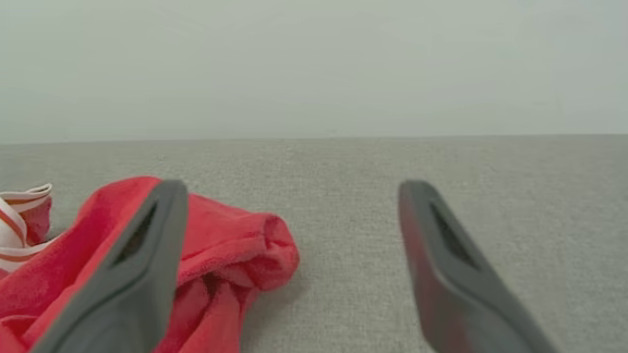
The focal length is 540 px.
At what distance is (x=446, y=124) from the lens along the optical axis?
26.86 inches

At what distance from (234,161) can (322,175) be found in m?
0.082

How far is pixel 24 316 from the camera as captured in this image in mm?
216

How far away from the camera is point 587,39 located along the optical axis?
0.628m

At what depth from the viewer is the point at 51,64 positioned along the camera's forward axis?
0.670 m

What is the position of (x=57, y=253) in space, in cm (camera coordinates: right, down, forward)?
(-11.7, 3.5, 23.7)

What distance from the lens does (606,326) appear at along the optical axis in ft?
0.930

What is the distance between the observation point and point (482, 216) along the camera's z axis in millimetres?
367

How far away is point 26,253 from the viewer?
0.907 feet

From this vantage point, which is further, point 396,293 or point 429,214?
point 396,293

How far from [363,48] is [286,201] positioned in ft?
1.038

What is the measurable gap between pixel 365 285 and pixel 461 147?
0.728ft

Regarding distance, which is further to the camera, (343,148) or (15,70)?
(15,70)

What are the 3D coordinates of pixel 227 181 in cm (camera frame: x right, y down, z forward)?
(-7.0, 0.4, 42.4)

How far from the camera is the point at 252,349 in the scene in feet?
0.880

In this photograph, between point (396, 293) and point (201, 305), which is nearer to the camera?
point (201, 305)

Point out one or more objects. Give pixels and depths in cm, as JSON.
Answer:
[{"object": "garment", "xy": [24, 324], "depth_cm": 21.5}]

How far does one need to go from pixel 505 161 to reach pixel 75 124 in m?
0.549
